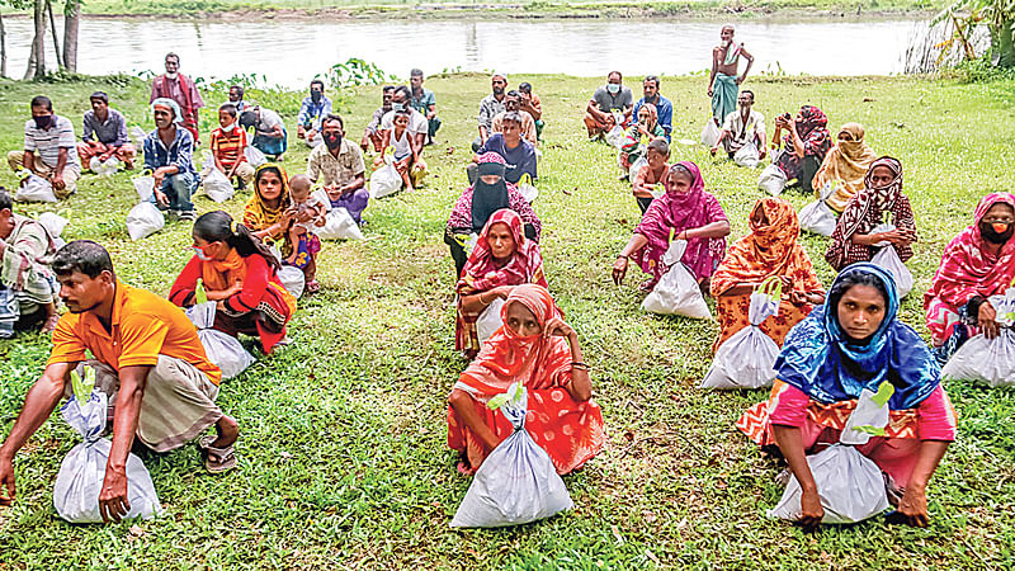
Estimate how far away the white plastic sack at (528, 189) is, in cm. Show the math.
Opposite edges: (521, 175), (536, 197)
Actual span ~ 29.3 cm
Span in the image = sqrt((536 - 521)**2 + (197 - 175)**2) = 27 px
Focal length ~ 760 px
Distance = focal length * actual span / span in the image = 760 * 29.3 / 27 = 824.7 cm
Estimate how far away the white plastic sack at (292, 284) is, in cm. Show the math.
Opposite edges: (295, 266), (295, 298)
Actual span ~ 25.9 cm
Span in the image = 298 - 266 = 32 px
Distance = focal length * actual span / span in the image = 760 * 25.9 / 32 = 615.1 cm
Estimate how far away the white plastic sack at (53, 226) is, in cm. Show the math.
Opposite edges: (38, 217), (63, 230)
Actual span ~ 23.7 cm
Span in the image = sqrt((63 - 38)**2 + (230 - 217)**2) = 28 px
Distance = focal length * actual span / span in the image = 760 * 23.7 / 28 = 643.3 cm
